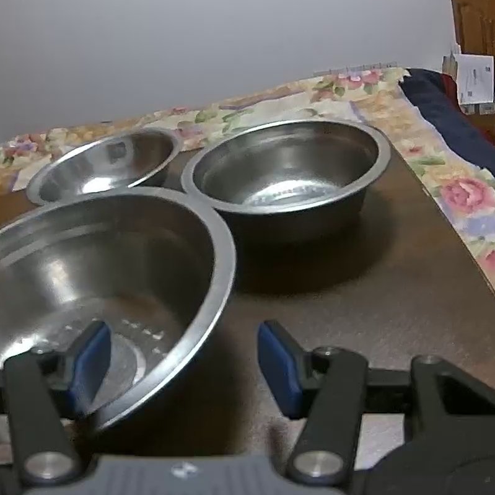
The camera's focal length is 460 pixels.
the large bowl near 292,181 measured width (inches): 4
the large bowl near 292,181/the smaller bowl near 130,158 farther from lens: smaller bowl
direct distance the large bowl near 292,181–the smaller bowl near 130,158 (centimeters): 14
